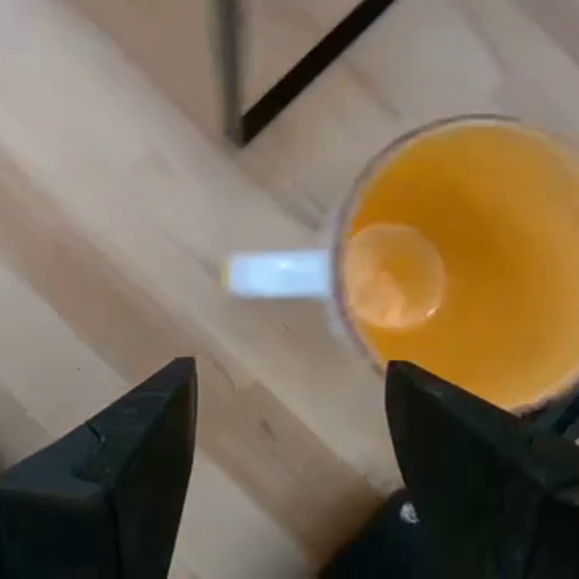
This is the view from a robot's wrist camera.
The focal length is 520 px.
### which direction does the orange mug seen at (468, 272) need to go to line up with the gripper, right or left as seen in the picture?
left

### Which way along the image's horizontal axis does the orange mug seen at (468, 272) need to go to meet the handle seen at (275, 274)? Reply with left or right.
left

